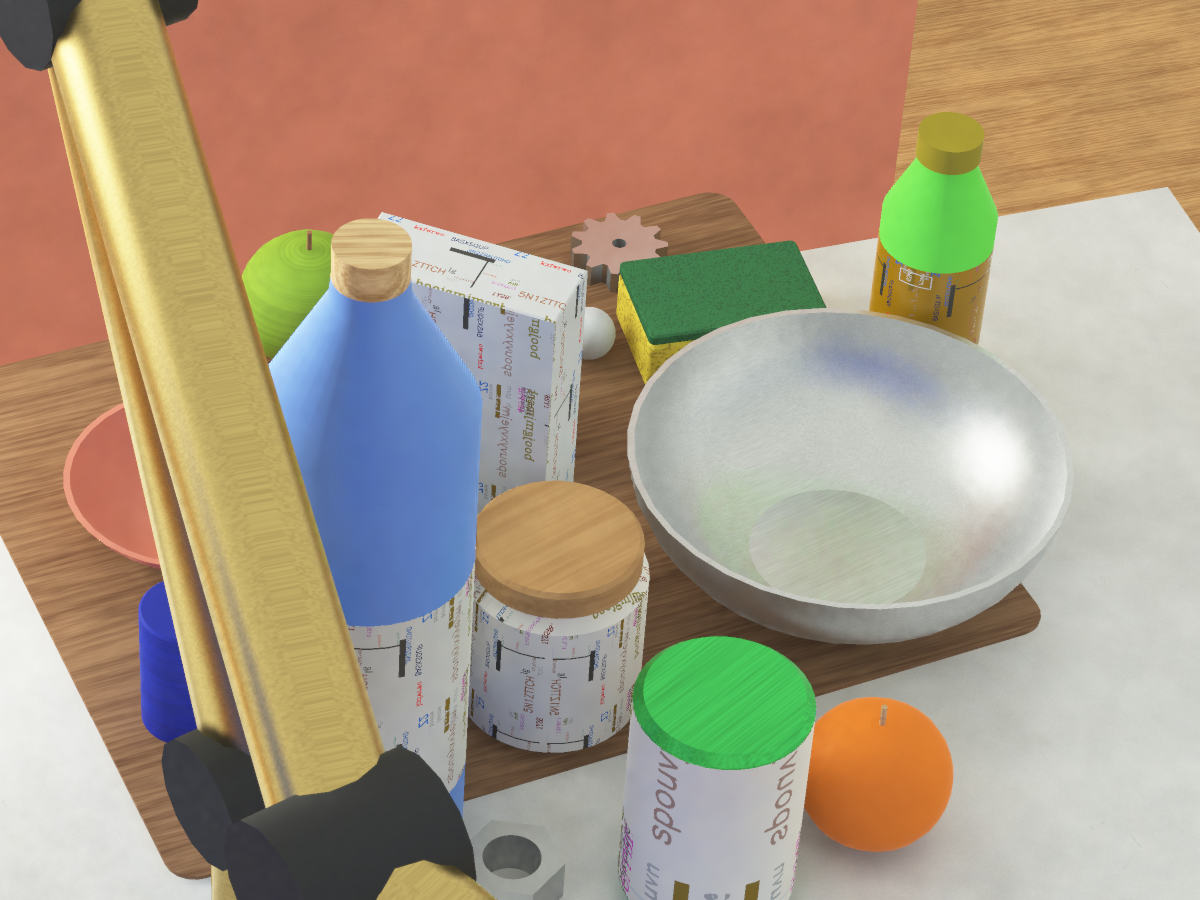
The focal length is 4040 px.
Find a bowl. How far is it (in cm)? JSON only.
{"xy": [848, 473], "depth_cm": 187.5}
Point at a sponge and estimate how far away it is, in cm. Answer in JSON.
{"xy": [707, 295], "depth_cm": 192.2}
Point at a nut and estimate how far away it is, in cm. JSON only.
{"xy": [520, 855], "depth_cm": 168.6}
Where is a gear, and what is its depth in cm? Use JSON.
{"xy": [613, 247], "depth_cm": 198.0}
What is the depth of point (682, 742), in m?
1.600
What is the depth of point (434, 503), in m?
1.540
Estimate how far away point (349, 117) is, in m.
2.293
